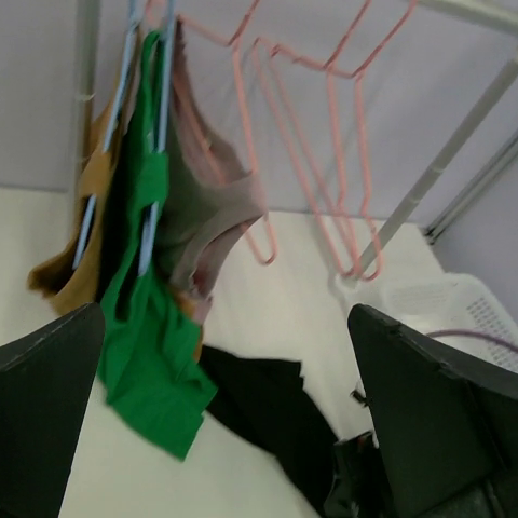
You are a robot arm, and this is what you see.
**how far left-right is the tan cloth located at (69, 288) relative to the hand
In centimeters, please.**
18.1 cm left or so.

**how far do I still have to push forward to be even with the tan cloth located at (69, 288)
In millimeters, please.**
Around 193 mm forward.

